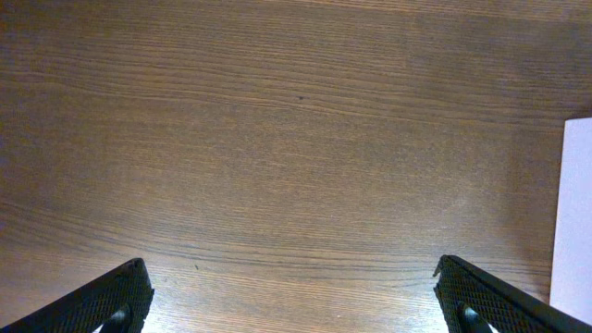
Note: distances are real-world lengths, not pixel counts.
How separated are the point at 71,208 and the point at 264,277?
22.0cm

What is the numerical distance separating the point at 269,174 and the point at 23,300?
0.310m

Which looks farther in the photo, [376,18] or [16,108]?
[16,108]

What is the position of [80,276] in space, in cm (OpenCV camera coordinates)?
(-23.6, 11.9, 32.5)

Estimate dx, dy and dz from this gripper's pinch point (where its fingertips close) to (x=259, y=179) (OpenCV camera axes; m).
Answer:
(-0.037, -0.020, 0.212)

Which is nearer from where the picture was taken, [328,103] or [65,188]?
[328,103]

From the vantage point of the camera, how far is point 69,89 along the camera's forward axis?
313mm

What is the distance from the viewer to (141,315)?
3.55 inches

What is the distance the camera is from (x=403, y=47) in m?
0.291

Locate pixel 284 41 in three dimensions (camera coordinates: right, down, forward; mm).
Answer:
(-13, -125, 297)

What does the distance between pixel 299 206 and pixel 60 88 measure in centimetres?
28.0

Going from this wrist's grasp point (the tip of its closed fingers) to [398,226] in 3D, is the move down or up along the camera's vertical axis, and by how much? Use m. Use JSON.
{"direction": "down", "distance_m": 0.026}

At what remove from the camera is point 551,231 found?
29.5cm

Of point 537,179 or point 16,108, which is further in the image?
point 16,108

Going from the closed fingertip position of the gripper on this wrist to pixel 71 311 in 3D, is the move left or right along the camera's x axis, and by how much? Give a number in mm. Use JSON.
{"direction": "left", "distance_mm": 47}

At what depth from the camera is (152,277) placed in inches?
12.61

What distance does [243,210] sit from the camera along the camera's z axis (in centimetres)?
31.0

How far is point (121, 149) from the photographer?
31.3 cm

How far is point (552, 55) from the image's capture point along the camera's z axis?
0.284m

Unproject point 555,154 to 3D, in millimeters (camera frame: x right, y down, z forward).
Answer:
(252, -13, 290)

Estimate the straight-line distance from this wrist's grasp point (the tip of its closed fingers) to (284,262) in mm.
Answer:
226

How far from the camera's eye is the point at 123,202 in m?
0.317

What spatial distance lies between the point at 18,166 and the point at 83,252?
0.116 metres

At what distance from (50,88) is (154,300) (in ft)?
0.823

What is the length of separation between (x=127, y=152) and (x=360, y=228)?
0.835ft
